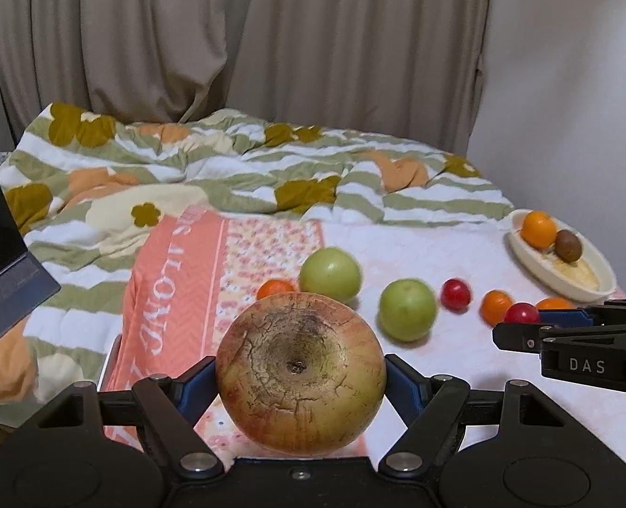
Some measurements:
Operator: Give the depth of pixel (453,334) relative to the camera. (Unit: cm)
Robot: Roughly 30.1 cm from the viewpoint.
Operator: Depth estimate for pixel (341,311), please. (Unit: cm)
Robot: Roughly 13.4 cm.
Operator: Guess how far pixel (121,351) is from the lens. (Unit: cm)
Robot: 20.4 cm.
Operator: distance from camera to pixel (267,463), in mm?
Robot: Maybe 60 mm.
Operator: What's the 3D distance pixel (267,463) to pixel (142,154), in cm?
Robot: That's roughly 100.8 cm.
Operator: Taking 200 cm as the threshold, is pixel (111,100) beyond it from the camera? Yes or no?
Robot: no
